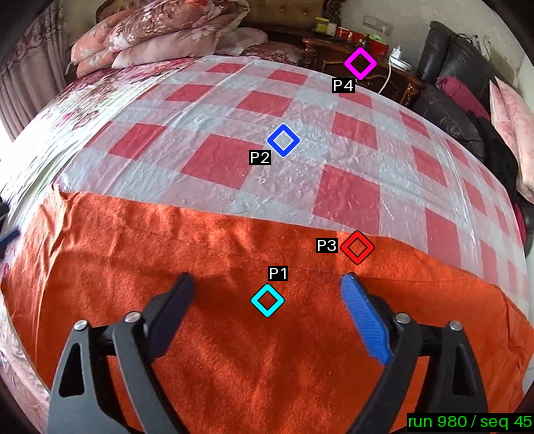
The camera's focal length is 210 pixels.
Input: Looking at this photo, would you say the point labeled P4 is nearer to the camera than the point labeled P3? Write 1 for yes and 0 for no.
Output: 0
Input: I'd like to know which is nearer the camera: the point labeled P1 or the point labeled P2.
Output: the point labeled P1
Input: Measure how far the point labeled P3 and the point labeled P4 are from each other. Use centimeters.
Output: 92.0 cm
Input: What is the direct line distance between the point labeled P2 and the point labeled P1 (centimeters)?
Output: 14.6 cm
